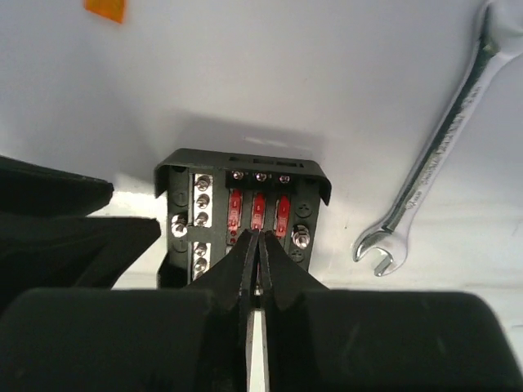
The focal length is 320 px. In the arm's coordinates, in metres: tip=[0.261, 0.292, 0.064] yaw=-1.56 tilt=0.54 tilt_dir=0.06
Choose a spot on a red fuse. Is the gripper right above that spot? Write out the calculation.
Red fuse: at (258, 203)
Where the gripper would land: (253, 220)
Gap right in the picture ~ 0.002 m
Gap up in the picture ~ 0.009 m
Picture right, in the arm's axes = (cos(yaw), sin(yaw)) = (cos(-1.56), sin(-1.56)) = (0.011, -1.000)
Picture up, in the arm's axes = (-sin(yaw), cos(yaw)) = (1.000, 0.011)
Move = gap right * picture right + gap up * picture up = 0.002 * (0.011, -1.000) + 0.009 * (1.000, 0.011) = (0.009, -0.002) m
Goal = tip + move = (0.261, 0.292) + (0.009, -0.002) = (0.270, 0.290) m
Distance to move = sqrt(0.009**2 + (-0.002)**2) = 0.009 m
Lined up (within 0.02 m)? 0.009 < 0.02, so yes
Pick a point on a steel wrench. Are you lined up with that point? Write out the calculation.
Steel wrench: at (498, 44)
Where the gripper would land: (253, 220)
Gap right in the picture ~ 0.122 m
Gap up in the picture ~ 0.086 m
Picture right, in the arm's axes = (cos(yaw), sin(yaw)) = (cos(-1.56), sin(-1.56)) = (0.011, -1.000)
Picture up, in the arm's axes = (-sin(yaw), cos(yaw)) = (1.000, 0.011)
Move = gap right * picture right + gap up * picture up = 0.122 * (0.011, -1.000) + 0.086 * (1.000, 0.011) = (0.087, -0.121) m
Goal = tip + move = (0.261, 0.292) + (0.087, -0.121) = (0.348, 0.171) m
Distance to move = sqrt(0.087**2 + (-0.121)**2) = 0.149 m
Lined up (within 0.02 m)? 0.149 >= 0.02, so no
